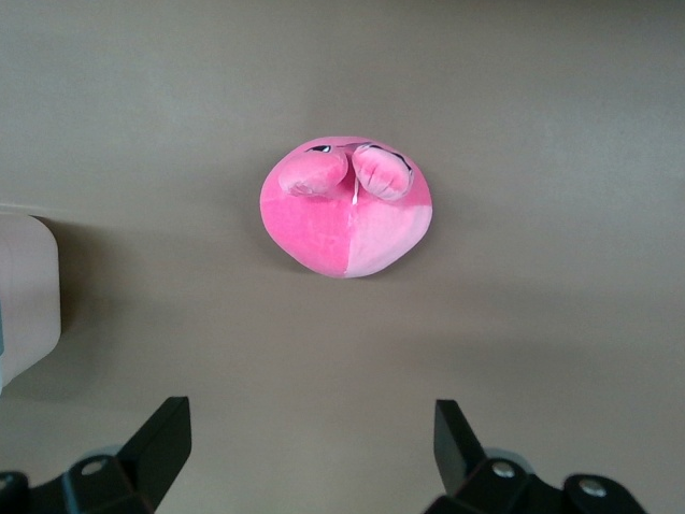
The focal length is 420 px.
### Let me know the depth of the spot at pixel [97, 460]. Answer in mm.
approx. 130 mm

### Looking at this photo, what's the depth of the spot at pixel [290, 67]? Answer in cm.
approx. 50.3 cm

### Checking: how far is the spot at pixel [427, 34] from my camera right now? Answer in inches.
approx. 19.4 in

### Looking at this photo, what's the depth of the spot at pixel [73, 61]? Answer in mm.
approx. 508 mm

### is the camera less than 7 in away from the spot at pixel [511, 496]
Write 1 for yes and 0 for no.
1

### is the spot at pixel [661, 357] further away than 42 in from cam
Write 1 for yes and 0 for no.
0

